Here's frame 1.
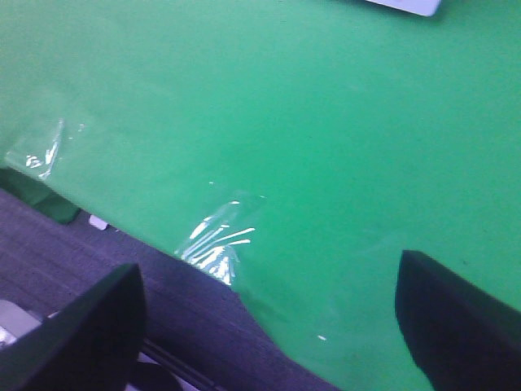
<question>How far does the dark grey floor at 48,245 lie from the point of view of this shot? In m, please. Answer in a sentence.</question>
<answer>The dark grey floor at 48,245 has a depth from the camera of 1.323 meters.</answer>
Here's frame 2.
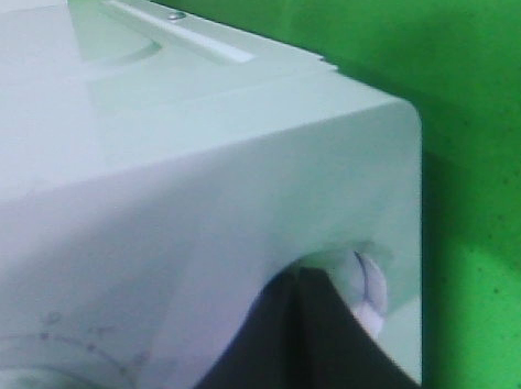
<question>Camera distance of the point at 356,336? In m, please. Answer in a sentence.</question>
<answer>The depth of the point at 356,336 is 0.090 meters.</answer>
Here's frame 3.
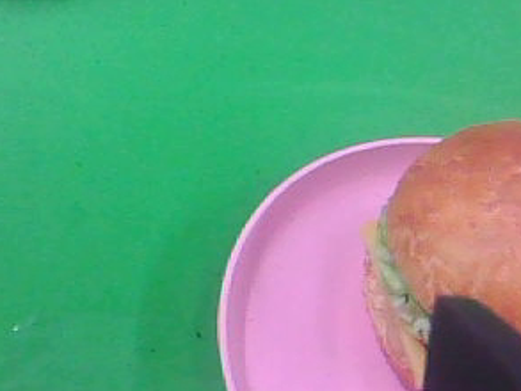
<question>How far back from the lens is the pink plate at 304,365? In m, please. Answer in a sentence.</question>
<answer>The camera's distance to the pink plate at 304,365 comes out to 0.382 meters.</answer>
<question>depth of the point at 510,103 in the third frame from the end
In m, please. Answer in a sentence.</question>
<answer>The depth at the point at 510,103 in the third frame from the end is 0.368 meters.</answer>
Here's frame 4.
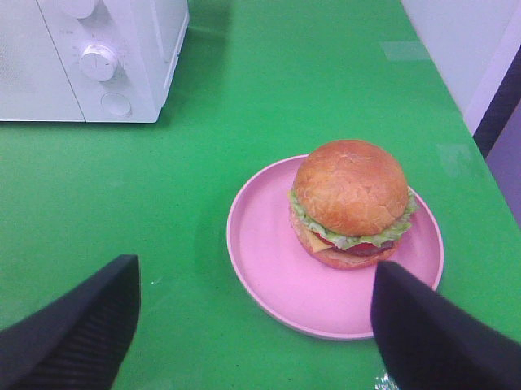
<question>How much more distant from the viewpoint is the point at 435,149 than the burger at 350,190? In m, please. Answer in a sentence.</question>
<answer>Measured from the camera, the point at 435,149 sits behind the burger at 350,190 by 0.140 meters.</answer>
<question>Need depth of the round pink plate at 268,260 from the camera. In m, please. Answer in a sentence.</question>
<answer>By my estimate, the round pink plate at 268,260 is 0.394 meters from the camera.</answer>
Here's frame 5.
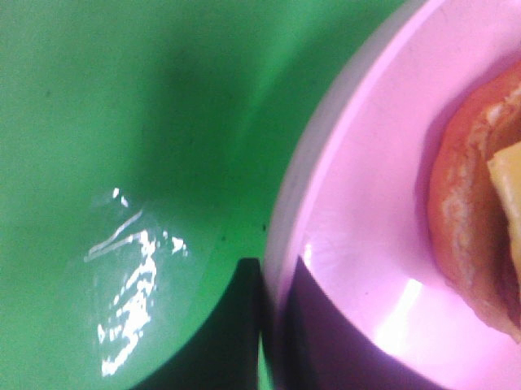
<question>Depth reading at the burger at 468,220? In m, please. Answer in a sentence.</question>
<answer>By my estimate, the burger at 468,220 is 0.129 meters from the camera.</answer>
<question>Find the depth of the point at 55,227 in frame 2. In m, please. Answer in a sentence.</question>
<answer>Relative to the camera, the point at 55,227 in frame 2 sits at a depth of 0.089 meters.</answer>
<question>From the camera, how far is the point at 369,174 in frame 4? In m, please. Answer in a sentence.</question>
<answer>The camera's distance to the point at 369,174 in frame 4 comes out to 0.353 meters.</answer>
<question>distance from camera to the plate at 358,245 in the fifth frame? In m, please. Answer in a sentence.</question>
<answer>The plate at 358,245 in the fifth frame is at a depth of 0.130 meters.</answer>
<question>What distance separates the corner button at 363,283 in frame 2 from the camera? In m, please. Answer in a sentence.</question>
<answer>The corner button at 363,283 in frame 2 lies at roughly 0.119 meters from the camera.</answer>
